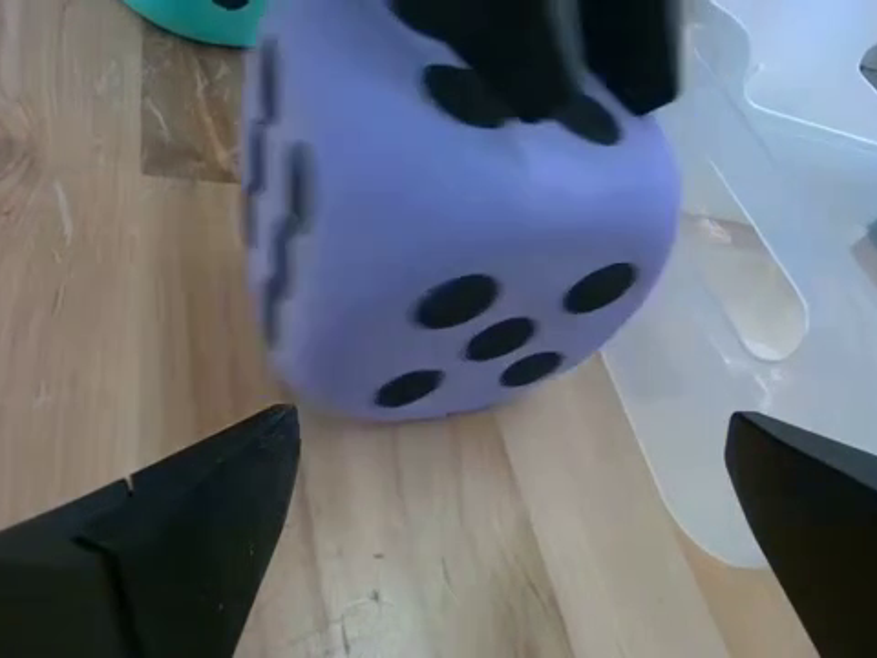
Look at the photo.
Gripper needs to face the purple die at pixel (463,185). What's the shift across and up/down?
=> Left 10 mm and up 44 mm.
